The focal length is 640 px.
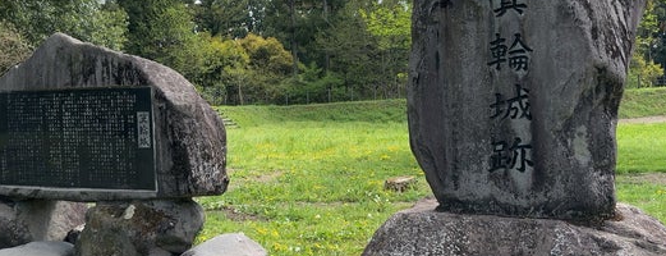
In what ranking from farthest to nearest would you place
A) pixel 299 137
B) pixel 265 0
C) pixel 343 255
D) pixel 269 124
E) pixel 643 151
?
1. pixel 265 0
2. pixel 269 124
3. pixel 299 137
4. pixel 643 151
5. pixel 343 255

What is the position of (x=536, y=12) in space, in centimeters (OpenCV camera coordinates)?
(137, -78, 441)

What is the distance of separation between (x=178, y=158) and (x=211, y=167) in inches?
12.8

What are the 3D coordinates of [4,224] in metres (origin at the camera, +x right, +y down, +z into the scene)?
(-3.47, 1.02, 6.60)

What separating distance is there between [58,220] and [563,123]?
554 centimetres

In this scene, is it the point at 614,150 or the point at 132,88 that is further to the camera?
the point at 132,88

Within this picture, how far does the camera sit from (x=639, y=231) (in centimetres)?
431

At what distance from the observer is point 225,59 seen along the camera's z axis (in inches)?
1626

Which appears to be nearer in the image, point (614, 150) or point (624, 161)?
point (614, 150)

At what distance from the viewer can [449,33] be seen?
4697mm

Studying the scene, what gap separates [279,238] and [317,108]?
94.5 ft

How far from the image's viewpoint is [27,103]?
651 centimetres

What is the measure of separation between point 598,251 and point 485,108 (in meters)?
1.21

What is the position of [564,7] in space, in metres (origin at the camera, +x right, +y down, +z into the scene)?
(1.52, -0.79, 4.28)

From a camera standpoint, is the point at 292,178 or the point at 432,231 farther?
the point at 292,178

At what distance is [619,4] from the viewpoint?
4.58 metres

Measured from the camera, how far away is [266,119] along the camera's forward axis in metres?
34.5

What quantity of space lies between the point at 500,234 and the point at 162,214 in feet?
10.6

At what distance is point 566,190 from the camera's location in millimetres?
4386

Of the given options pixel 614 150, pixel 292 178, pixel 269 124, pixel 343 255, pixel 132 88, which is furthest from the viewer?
pixel 269 124

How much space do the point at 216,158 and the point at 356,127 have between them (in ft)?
78.7

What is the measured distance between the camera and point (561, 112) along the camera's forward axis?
435cm

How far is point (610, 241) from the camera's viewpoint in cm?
408
